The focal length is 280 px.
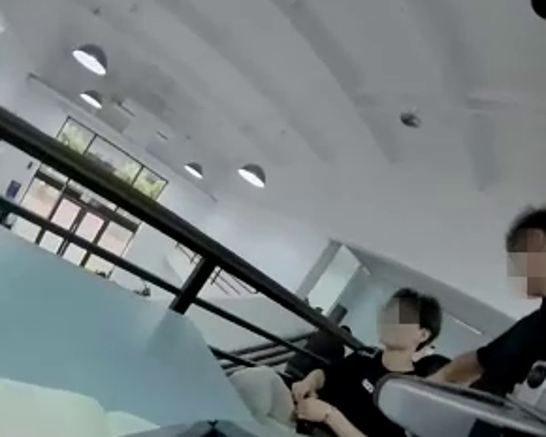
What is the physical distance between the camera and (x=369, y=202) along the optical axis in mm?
4755

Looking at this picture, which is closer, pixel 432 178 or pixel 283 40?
pixel 283 40

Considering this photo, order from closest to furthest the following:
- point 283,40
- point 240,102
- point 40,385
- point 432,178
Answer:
point 40,385
point 283,40
point 432,178
point 240,102

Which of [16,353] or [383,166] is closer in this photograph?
[16,353]

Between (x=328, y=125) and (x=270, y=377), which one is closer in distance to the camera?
(x=270, y=377)

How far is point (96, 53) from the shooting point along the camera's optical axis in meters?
3.252

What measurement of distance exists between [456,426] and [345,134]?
5.033 metres

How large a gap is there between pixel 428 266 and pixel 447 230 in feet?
1.861

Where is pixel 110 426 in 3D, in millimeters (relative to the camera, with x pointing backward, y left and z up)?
(-238, 187, -242)

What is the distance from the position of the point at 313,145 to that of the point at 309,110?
2.997 feet

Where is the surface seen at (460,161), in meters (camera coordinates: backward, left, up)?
(-3.836, -2.612, 0.876)

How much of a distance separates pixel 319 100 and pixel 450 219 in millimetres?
2523

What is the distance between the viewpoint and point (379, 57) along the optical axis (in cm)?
323.4

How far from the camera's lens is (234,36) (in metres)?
3.921

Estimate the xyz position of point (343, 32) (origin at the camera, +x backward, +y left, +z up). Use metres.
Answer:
(-3.188, -0.865, 2.158)

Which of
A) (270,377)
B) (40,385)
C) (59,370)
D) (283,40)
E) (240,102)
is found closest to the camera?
(40,385)

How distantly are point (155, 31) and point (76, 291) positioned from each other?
5.253 meters

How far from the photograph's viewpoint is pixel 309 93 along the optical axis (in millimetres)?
4371

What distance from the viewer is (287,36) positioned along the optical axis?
356.9 centimetres

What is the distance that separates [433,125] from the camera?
3609mm

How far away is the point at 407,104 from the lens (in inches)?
142.20

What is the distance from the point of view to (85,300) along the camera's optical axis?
50.5 cm

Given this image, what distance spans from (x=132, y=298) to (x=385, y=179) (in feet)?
15.452
